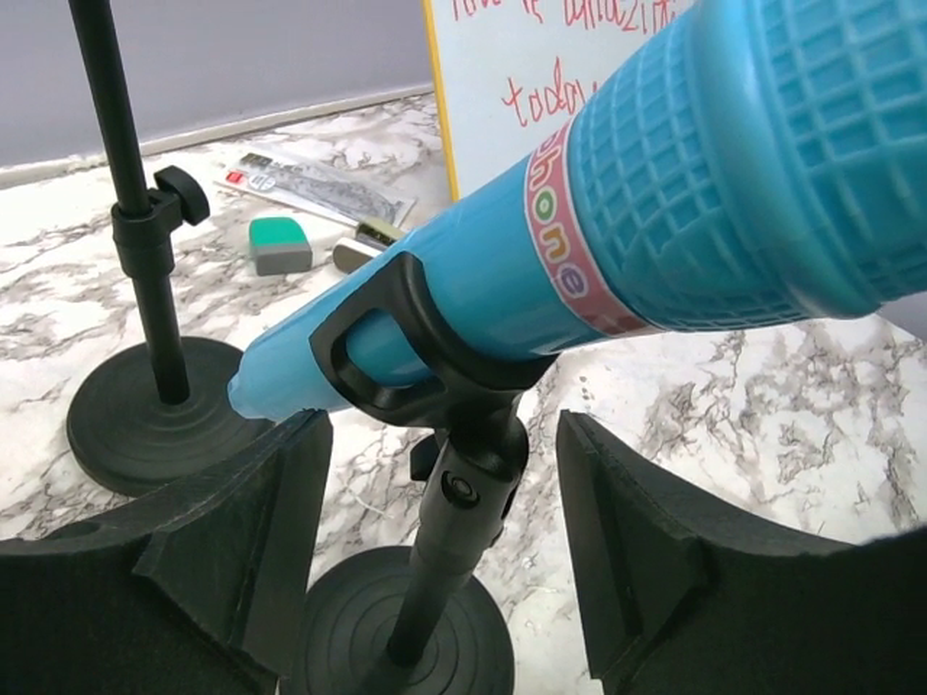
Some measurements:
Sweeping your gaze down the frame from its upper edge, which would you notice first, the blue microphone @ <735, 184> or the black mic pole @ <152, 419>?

the blue microphone

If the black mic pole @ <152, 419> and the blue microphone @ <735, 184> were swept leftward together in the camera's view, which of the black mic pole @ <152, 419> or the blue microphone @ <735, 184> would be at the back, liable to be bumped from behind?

the blue microphone

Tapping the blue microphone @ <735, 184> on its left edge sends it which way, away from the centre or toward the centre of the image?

away from the centre

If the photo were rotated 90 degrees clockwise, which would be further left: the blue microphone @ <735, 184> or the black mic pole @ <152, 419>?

the black mic pole

